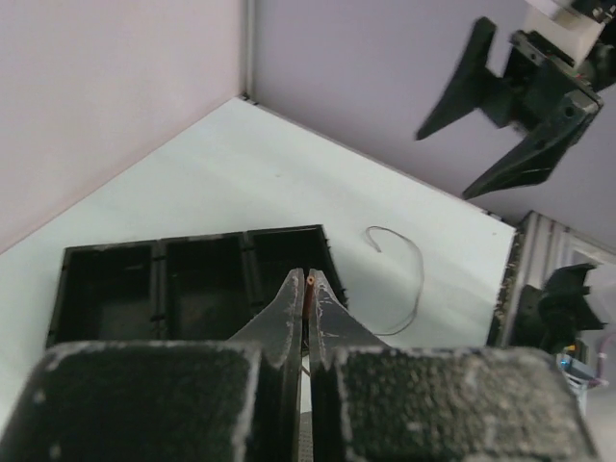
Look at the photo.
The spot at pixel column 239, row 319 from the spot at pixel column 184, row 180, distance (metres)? About 0.313 metres apart.
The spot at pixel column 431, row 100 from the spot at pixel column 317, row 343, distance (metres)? About 0.775 metres apart.
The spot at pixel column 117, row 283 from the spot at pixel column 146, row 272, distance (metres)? About 0.047 metres apart.
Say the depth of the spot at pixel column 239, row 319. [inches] I'd say 21.7 inches.
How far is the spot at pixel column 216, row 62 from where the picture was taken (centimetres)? Approximately 81.9 centimetres.
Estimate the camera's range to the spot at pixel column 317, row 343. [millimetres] The spot at pixel column 317, row 343 sits about 80 millimetres away.
